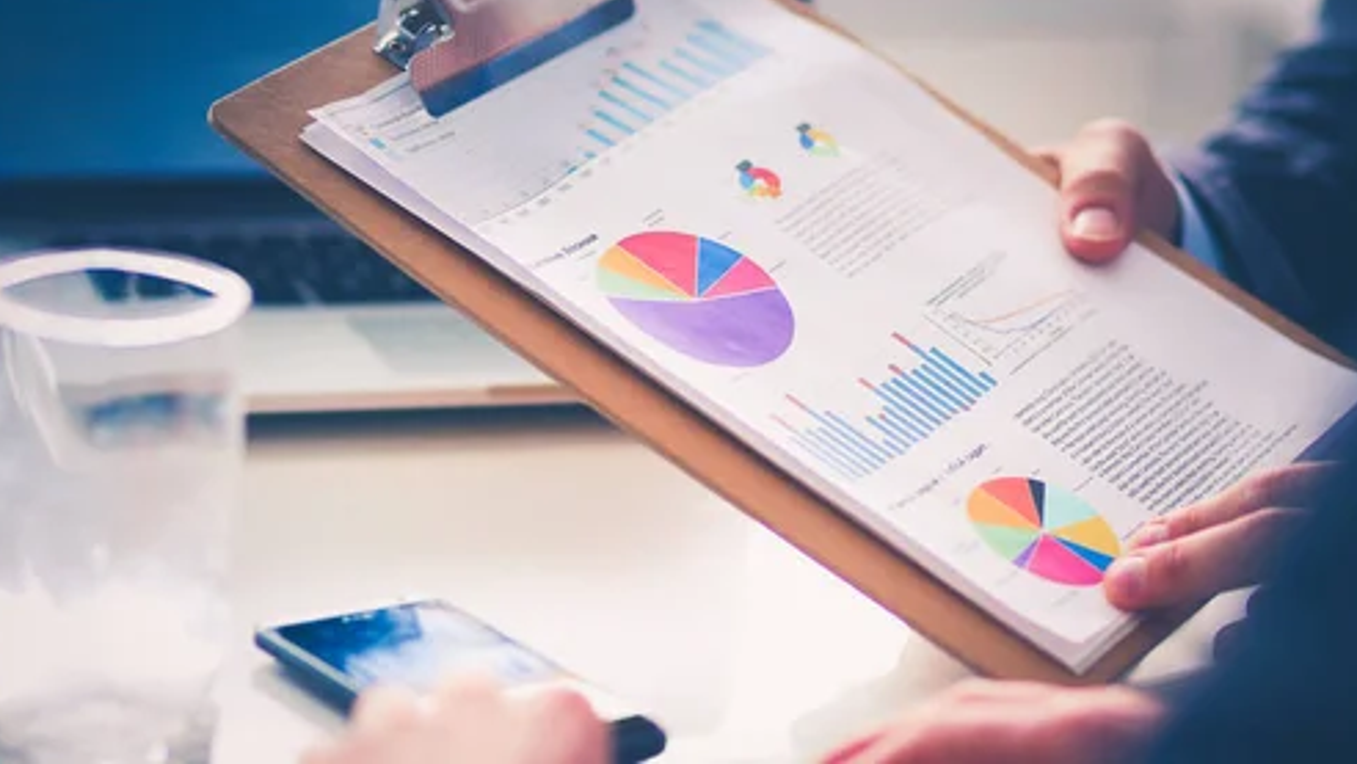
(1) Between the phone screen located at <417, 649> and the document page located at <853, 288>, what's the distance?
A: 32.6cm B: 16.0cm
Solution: B
